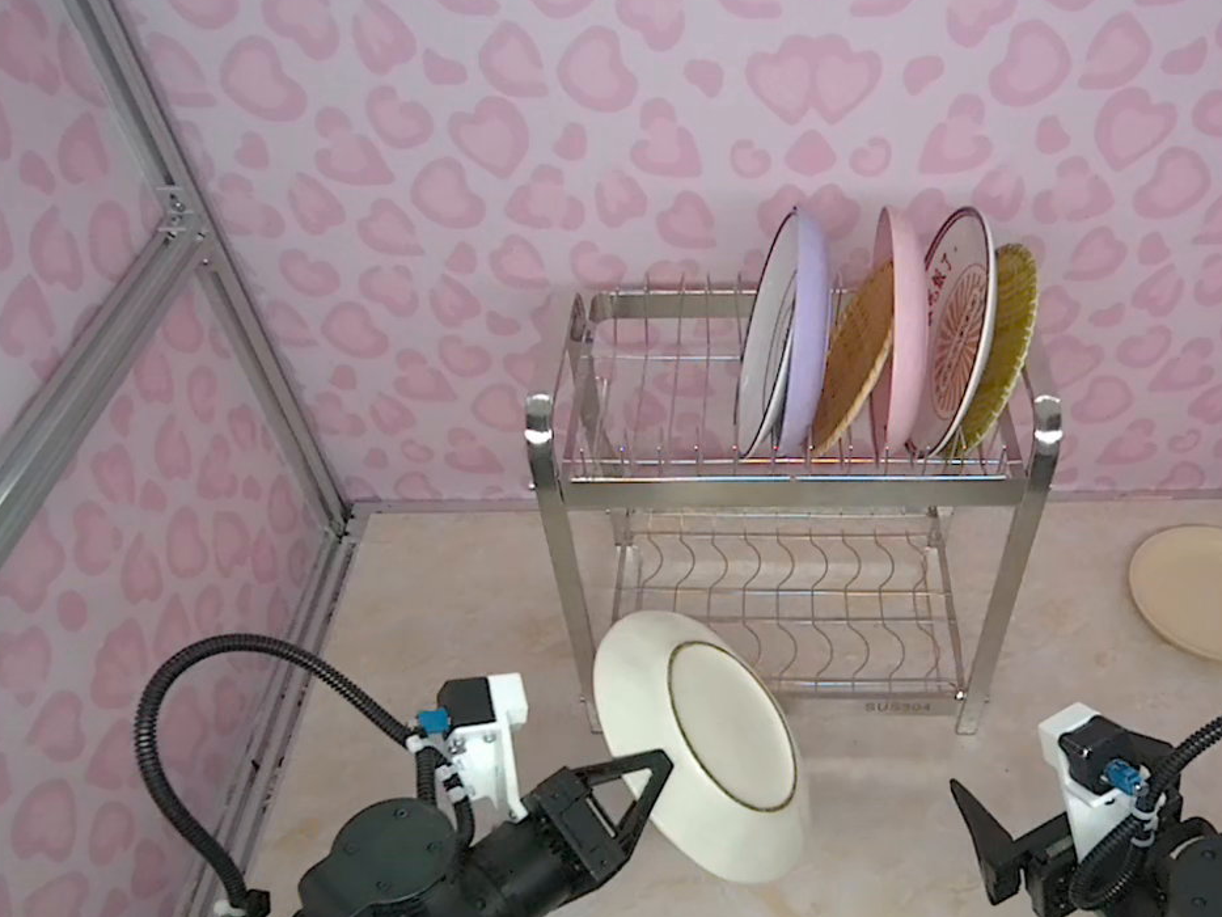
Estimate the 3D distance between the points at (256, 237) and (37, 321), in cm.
25.8
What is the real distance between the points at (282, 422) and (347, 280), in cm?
20.2
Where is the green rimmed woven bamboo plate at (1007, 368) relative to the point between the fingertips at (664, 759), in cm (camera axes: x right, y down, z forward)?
24.6, -27.3, 9.4
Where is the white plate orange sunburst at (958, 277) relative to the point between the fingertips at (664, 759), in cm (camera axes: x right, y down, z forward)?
22.9, -37.1, 19.0
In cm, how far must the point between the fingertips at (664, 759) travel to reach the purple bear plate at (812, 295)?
34.0
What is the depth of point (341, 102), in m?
0.894
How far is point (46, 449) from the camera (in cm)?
73.0
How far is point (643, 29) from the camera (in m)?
0.856
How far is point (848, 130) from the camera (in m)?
0.924
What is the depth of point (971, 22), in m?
0.856
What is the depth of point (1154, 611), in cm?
109.7
